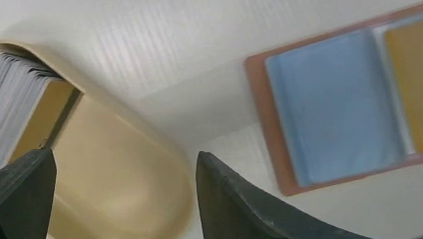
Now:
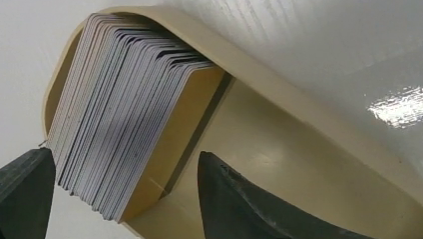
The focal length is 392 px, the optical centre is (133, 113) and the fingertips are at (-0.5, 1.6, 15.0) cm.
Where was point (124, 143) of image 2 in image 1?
[2, 130]
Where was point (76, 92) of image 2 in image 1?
out of view
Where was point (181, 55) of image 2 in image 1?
[43, 72]
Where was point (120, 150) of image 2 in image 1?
out of view
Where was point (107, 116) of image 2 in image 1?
out of view
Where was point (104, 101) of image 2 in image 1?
out of view
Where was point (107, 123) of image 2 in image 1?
out of view
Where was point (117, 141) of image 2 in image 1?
out of view
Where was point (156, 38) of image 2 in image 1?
[29, 60]
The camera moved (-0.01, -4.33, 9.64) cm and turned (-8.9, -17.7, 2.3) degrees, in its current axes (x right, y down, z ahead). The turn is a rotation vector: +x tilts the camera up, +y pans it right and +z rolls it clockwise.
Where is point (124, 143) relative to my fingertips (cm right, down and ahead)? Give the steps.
In image 1: (2, 130)
Lens distortion: small
With the camera's turn undone = (2, 130) rotated by (8.9, 17.7, -2.3) degrees = (127, 72)
Disparity in y = 72 - 143 = -71 px
Pixels from centre = 72 - 113 = -41 px
Depth = (focal length * move down - pixels from centre * move ahead) / disparity = (392 * (-4.33) - (-41) * 9.64) / (-71) = (-1697.36 - (-395.24)) / (-71) = -1302.12 / (-71) = 18.3 cm
Right of the camera = (x - centre x) * depth / focal length = (124 - 133) * 18.3 / 392 = -0.4 cm
Down from the camera = (y - centre y) * depth / focal length = (143 - 113) * 18.3 / 392 = 1.4 cm
Offset = (right, down, depth) - fingertips = (-0.4, 1.4, 18.3) - (-0.5, 1.6, 15.0) = (0.1, -0.2, 3.3) cm
Would closing now pinch that exact spot? no
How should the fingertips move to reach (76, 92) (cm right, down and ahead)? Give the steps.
In image 1: out of view, so can't triangulate
Estimated depth ~ 19.0 cm
Right of the camera = (x - centre x) * depth / focal length = (76 - 133) * 19.0 / 392 = -2.8 cm
Down from the camera = (y - centre y) * depth / focal length = (92 - 113) * 19.0 / 392 = -1.0 cm
Offset = (right, down, depth) - fingertips = (-2.8, -1.0, 19.0) - (-0.5, 1.6, 15.0) = (-2.3, -2.6, 4.0) cm
Would closing now pinch that exact spot? no
